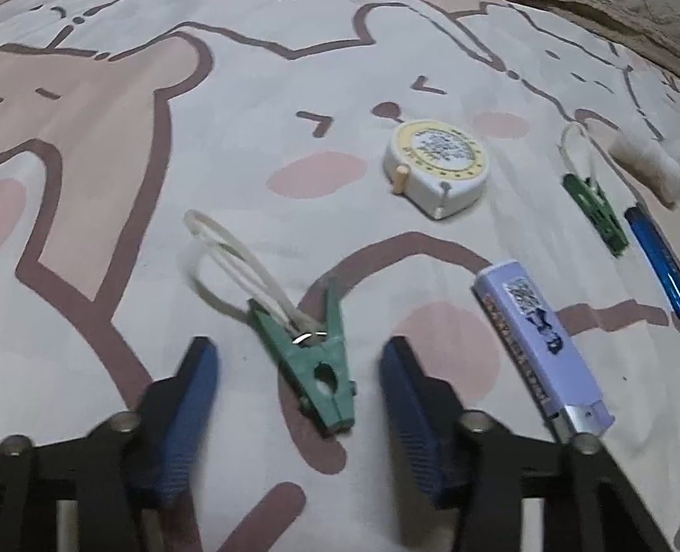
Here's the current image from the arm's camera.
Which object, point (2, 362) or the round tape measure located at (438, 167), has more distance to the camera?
the round tape measure located at (438, 167)
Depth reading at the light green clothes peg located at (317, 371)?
approximately 4.7 inches
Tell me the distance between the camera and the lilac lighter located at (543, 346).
approximately 4.9 inches
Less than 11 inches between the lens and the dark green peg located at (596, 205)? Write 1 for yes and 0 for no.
1
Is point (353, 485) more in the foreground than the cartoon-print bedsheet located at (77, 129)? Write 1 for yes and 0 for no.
1
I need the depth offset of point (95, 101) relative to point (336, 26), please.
approximately -3.4 inches
